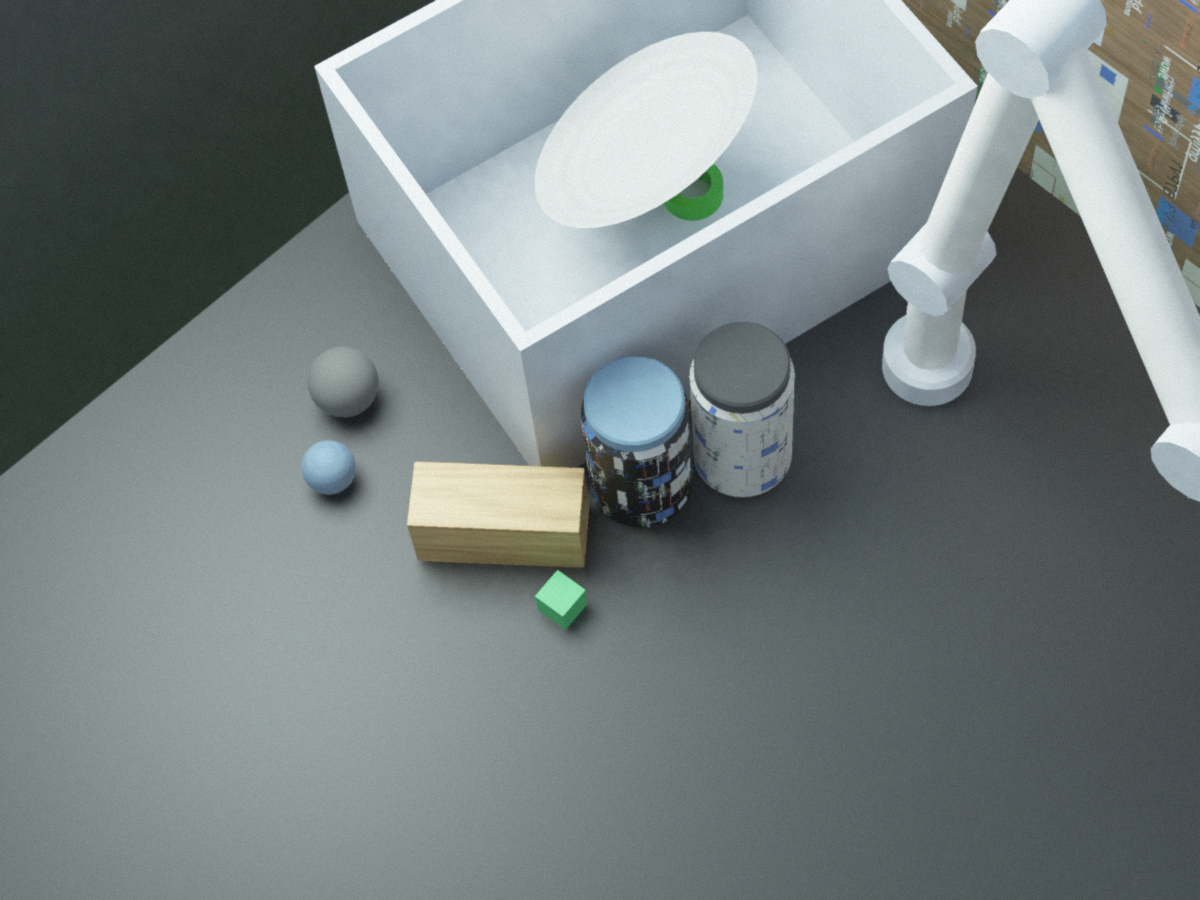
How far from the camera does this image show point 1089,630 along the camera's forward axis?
5.877 ft

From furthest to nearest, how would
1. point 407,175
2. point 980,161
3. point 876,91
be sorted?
1. point 876,91
2. point 407,175
3. point 980,161

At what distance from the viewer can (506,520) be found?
1.788 metres

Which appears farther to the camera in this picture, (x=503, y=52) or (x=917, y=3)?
(x=917, y=3)

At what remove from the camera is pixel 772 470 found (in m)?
1.827

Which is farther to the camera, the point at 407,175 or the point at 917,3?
the point at 917,3

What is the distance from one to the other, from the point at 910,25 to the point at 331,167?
2.853 ft

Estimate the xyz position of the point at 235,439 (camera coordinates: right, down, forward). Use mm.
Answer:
(-294, -8, 1908)

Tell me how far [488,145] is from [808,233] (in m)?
0.340

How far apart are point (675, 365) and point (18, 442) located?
857 millimetres

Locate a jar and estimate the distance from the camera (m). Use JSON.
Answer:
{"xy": [637, 441], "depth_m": 1.725}

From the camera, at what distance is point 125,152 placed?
7.241 feet

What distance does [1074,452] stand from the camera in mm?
1860

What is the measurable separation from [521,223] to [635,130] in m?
0.153

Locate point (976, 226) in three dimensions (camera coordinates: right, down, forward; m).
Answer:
(0.264, -0.157, 1.656)

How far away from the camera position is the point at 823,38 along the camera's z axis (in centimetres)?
194.1

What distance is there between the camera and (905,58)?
5.961 feet

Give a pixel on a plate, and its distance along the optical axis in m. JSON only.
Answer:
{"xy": [645, 129], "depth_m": 1.873}

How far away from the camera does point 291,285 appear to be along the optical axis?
1.971 metres
